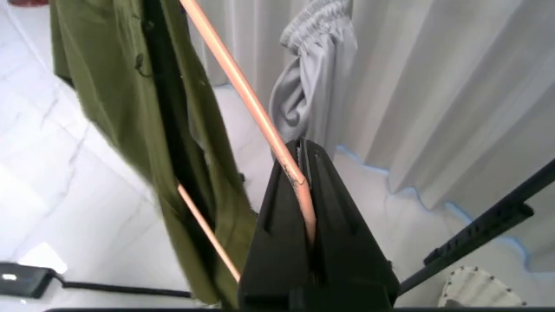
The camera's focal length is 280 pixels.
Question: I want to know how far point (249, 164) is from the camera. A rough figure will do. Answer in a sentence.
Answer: It's roughly 1.4m from the lens.

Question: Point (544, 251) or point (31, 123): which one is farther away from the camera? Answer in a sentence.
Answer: Point (31, 123) is further.

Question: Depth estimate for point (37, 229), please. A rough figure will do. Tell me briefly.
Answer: Close to 1.1m.

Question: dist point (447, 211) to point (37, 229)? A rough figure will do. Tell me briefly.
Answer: Straight line: 1.7m.

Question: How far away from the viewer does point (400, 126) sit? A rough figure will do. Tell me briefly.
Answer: About 1.2m from the camera.

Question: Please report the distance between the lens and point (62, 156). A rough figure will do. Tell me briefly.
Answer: 1.4m from the camera.

